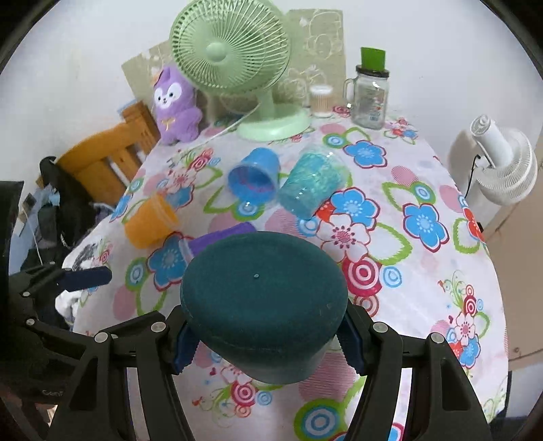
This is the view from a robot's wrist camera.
<question>Distance of pixel column 378, row 307 relative to pixel column 225, row 319 (cm)?</question>
<answer>I'd say 19.8 centimeters.</answer>
<question>From the camera's point of view, which is nearer: pixel column 378, row 307 or pixel column 370, row 90?</question>
<answer>Pixel column 378, row 307, it seems.</answer>
<question>In this image, is pixel column 225, row 319 over 2.6 centimeters away from the camera? (Y/N)</question>
<answer>Y</answer>
<question>From the camera, how far is pixel column 429, row 113 (cm)?</question>
<answer>I'd estimate 42.6 centimeters.</answer>
